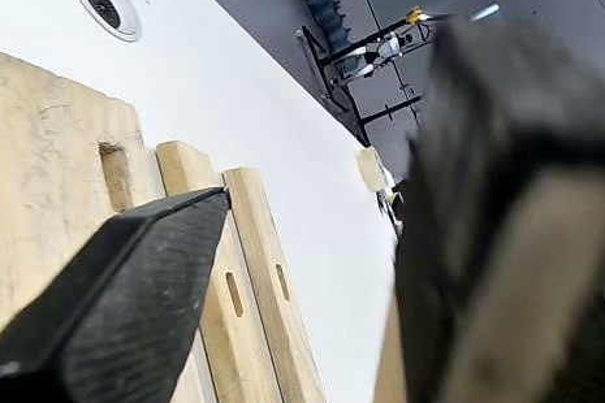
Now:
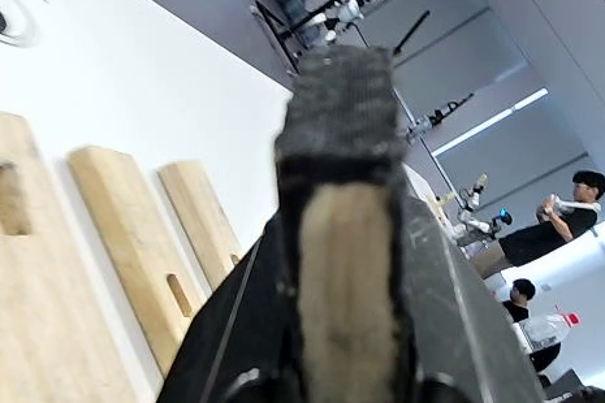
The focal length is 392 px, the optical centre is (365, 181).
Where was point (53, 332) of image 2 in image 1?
hidden
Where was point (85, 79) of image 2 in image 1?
[174, 80]
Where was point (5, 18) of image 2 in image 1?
[118, 14]
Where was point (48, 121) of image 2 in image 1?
[144, 113]
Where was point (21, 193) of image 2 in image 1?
[127, 175]
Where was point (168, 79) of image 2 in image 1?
[238, 90]
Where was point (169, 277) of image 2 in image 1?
[228, 276]
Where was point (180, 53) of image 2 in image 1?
[249, 67]
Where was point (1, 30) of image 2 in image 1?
[114, 24]
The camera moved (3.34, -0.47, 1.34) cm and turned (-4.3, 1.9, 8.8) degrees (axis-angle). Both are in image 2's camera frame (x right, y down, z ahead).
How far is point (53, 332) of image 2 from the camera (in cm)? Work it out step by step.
Match in image 1: hidden, so can't triangulate
Estimated depth ≈ 16.8 cm
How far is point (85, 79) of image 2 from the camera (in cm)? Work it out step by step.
Match in image 1: (174, 80)
Lens distortion: small
With the camera's turn undone = (174, 80) rotated by (4.3, -1.9, -8.8) degrees = (138, 79)
Disparity in x = 138 − 85 = 53 px
Pixels from centre = 138 − 365 = -227 px
Depth = (focal length × move right − pixels from centre × move ahead) ÷ disparity = (392 × 3.34 − (-227) × 1.34) ÷ 53 = (1309.28 − (-304.18)) ÷ 53 = 1613.46 ÷ 53 = 30.4 cm
